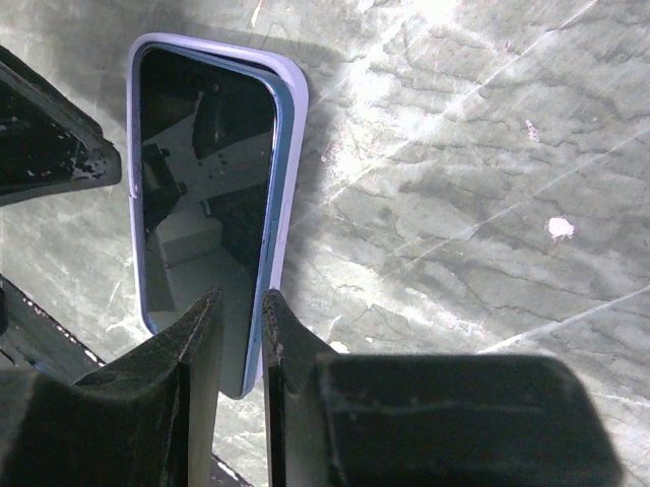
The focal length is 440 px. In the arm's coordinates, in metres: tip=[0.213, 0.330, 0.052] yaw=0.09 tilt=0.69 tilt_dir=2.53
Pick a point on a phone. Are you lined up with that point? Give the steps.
Phone: at (212, 106)
Spot straight below the gripper: (284, 263)
Gap right in the picture ≈ -0.027 m
Gap up in the picture ≈ 0.058 m
Picture right, in the arm's axes = (cos(yaw), sin(yaw)) = (cos(0.09), sin(0.09)) = (0.996, 0.090)
Picture up, in the arm's axes = (-sin(yaw), cos(yaw)) = (-0.090, 0.996)
Move = gap right × picture right + gap up × picture up = -0.027 × (0.996, 0.090) + 0.058 × (-0.090, 0.996) = (-0.032, 0.055) m
New position = tip + move = (0.213, 0.330) + (-0.032, 0.055) = (0.181, 0.385) m
Distance to move = √((-0.032)² + 0.055²) = 0.064 m
Lined up (within 0.02 m)? 0.064 ≥ 0.02, so no
